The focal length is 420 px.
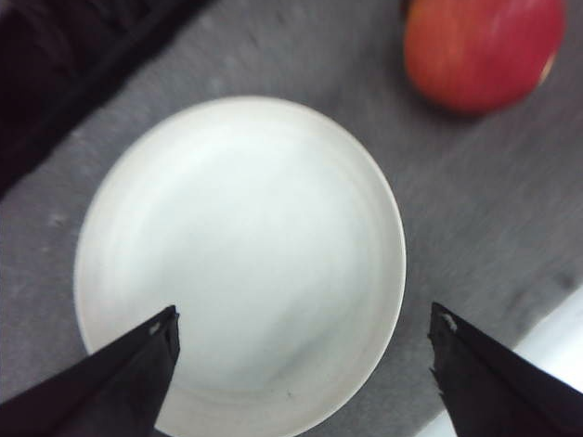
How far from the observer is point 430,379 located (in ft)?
0.79

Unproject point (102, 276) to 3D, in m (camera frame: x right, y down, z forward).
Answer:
(-0.123, 0.038, 0.281)

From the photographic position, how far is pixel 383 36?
0.936 feet

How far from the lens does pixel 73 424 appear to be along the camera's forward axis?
0.08 m

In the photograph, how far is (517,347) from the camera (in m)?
0.23

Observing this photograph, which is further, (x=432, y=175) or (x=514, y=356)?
(x=432, y=175)

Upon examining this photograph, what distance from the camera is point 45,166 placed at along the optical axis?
0.33 meters

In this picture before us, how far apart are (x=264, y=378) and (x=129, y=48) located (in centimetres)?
24.6

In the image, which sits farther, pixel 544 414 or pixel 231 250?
pixel 231 250

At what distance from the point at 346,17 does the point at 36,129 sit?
0.773 feet

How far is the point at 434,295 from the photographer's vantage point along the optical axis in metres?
0.25

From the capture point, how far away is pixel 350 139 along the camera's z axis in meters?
0.25

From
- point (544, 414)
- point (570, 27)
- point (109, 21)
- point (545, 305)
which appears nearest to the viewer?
point (544, 414)

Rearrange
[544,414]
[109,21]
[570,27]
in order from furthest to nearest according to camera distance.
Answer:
1. [109,21]
2. [570,27]
3. [544,414]

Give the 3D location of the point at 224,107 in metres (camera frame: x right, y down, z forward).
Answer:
(-0.044, -0.073, 0.277)

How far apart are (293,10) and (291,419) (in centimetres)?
27.1

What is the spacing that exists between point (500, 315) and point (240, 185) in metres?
0.18

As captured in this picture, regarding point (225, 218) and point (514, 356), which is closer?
point (514, 356)

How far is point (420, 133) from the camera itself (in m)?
0.27

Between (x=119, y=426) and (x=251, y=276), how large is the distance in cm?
17.9

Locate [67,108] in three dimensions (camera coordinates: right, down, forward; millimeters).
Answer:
(-163, -80, 313)

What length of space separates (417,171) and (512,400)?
7.78 inches

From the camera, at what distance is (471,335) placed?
0.346 ft
